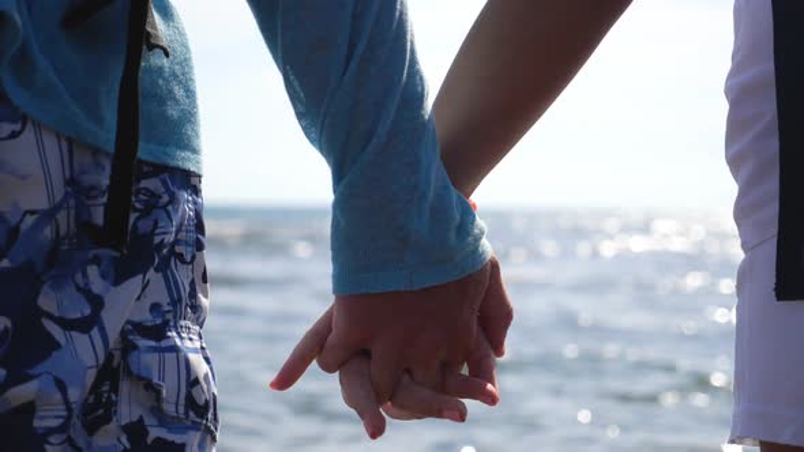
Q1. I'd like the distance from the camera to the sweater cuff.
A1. about 107.9 cm

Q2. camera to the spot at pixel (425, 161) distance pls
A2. about 107.7 cm

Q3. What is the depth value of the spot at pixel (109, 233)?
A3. about 95.3 cm

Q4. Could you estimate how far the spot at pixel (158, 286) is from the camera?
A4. about 98.4 cm

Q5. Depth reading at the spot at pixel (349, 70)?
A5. about 104.6 cm

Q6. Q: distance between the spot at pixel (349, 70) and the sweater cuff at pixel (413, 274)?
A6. about 14.0 cm

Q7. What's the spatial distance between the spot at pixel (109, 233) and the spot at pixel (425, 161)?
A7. about 22.6 cm

